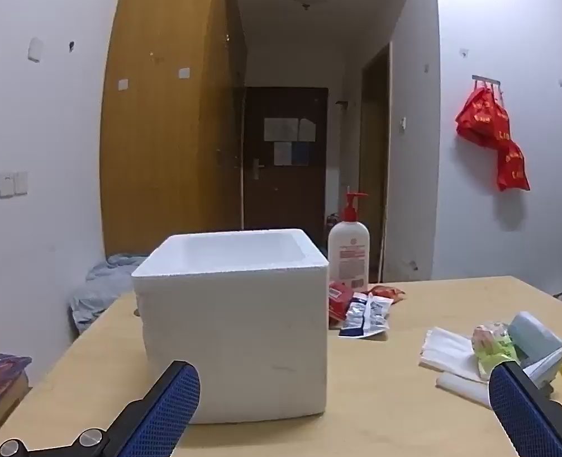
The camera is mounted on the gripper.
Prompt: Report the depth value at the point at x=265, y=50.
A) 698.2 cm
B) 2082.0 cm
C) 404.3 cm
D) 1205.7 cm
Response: C) 404.3 cm

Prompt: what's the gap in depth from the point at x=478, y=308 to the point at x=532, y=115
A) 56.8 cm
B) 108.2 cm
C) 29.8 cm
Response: B) 108.2 cm

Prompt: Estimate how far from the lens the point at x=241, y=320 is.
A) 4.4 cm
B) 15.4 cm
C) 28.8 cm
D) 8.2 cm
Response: C) 28.8 cm

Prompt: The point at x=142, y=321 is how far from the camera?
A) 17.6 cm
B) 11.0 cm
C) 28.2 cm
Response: C) 28.2 cm

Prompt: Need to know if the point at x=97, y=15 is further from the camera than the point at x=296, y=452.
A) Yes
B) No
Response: A) Yes

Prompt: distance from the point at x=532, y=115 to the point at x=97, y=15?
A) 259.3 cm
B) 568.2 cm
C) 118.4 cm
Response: A) 259.3 cm

